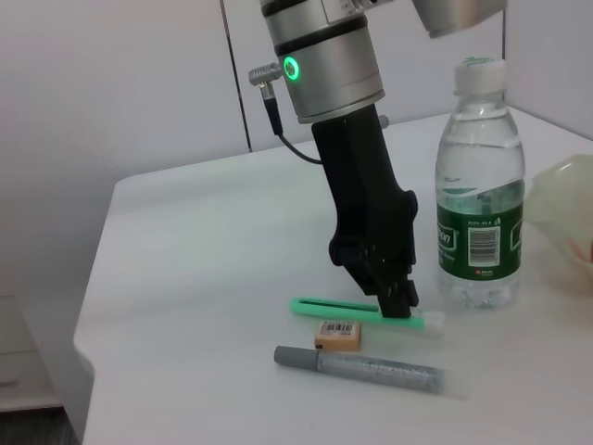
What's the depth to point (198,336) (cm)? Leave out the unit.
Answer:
44.1
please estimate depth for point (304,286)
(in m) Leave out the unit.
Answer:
0.484
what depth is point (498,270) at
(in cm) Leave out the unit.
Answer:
40.0
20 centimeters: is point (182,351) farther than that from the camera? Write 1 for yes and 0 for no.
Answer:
1
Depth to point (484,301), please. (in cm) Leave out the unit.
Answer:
41.6
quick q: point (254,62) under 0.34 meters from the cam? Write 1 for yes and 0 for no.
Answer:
0
